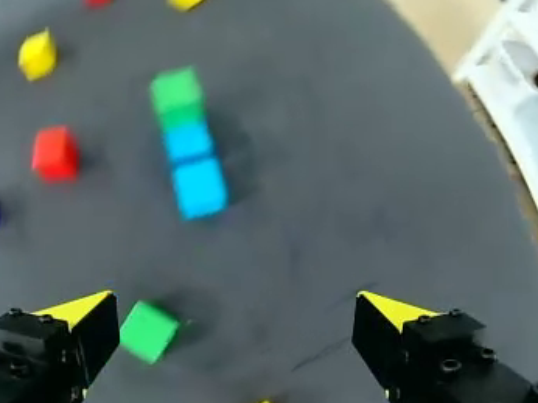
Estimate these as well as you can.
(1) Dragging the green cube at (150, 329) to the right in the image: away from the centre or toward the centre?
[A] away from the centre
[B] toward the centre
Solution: B
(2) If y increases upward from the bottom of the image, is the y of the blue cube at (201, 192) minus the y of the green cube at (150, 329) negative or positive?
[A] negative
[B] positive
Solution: B
